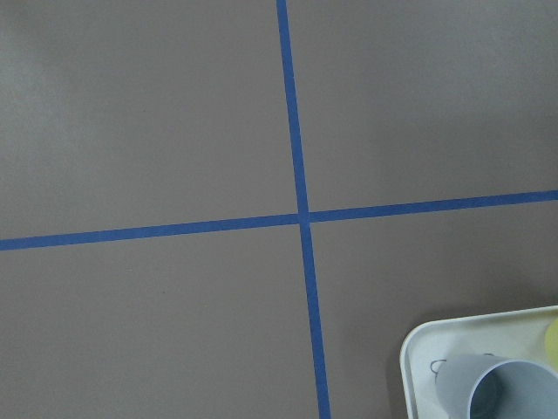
Prompt: Guess how far the spot at <374, 271> is from the lens.
1: 37.5 cm
2: 20.9 cm
Response: 1: 37.5 cm

Prompt: Please report the distance between the lens and the spot at <27, 318>.
1: 36.0 cm
2: 17.2 cm
Response: 1: 36.0 cm

Prompt: What's the z-distance of the spot at <89, 312> from the camera?
1: 36.2 cm
2: 280.9 cm
3: 71.7 cm
4: 141.9 cm
Response: 1: 36.2 cm

Prompt: Estimate the distance that separates the spot at <27, 318> and the spot at <550, 38>.
1: 34.2 cm
2: 57.9 cm
Response: 2: 57.9 cm

